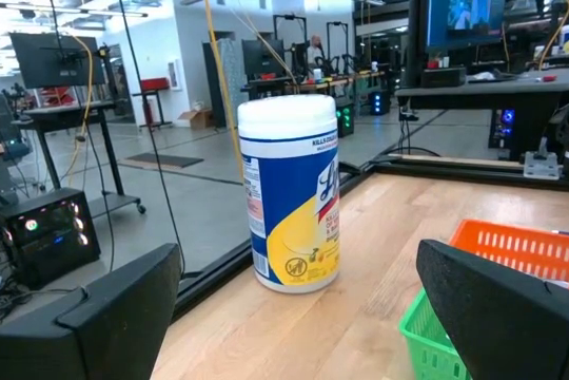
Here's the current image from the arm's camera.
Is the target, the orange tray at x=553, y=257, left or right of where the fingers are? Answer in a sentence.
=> In the photo, the orange tray at x=553, y=257 is found to the right of the gripper.
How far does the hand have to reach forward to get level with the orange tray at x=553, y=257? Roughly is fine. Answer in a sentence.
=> The gripper's remaining advance to be level with the orange tray at x=553, y=257 is 22 centimetres.
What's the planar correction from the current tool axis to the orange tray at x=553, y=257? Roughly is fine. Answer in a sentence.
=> To line the gripper up with the orange tray at x=553, y=257 in its own frame, it should move 29 centimetres right and 13 centimetres down.
